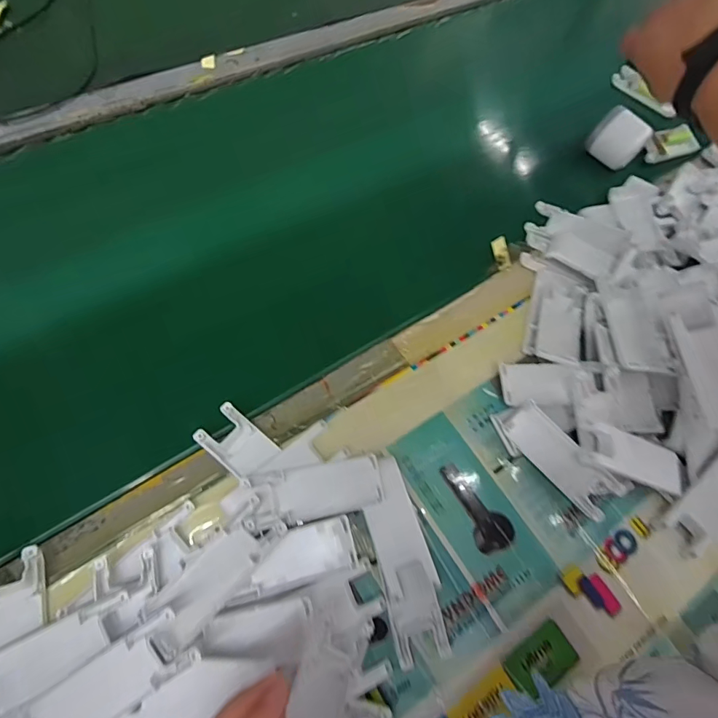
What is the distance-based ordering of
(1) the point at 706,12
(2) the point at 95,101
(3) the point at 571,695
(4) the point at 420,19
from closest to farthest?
(3) the point at 571,695 < (1) the point at 706,12 < (2) the point at 95,101 < (4) the point at 420,19

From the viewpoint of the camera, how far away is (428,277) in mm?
611

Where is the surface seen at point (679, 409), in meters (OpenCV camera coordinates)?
(0.292, 0.046, 0.405)

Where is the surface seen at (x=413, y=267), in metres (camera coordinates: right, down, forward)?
(0.075, -0.125, 0.611)

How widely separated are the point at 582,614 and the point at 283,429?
0.277m

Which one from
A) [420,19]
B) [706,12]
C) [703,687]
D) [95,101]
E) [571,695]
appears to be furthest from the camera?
[420,19]

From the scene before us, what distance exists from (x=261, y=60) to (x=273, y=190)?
17.3 centimetres

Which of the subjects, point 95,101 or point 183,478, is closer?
point 183,478

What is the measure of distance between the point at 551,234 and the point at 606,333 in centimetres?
13.6

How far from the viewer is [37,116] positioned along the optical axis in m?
0.498

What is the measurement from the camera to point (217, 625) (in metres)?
0.303

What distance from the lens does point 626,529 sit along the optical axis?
381mm

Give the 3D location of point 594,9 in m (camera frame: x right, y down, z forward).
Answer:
(0.465, -0.691, 0.881)

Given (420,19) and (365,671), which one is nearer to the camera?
(365,671)

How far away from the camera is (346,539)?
0.331 m

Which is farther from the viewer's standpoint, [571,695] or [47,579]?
[47,579]

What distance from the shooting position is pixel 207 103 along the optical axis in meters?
0.517

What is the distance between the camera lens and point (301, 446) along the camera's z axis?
363 mm

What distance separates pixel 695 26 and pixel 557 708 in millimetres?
436

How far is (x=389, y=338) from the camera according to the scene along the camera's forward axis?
43.3 centimetres

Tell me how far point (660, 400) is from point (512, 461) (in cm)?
15.8

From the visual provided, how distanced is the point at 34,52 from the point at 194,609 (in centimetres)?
66.2

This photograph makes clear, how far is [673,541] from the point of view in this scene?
1.238ft
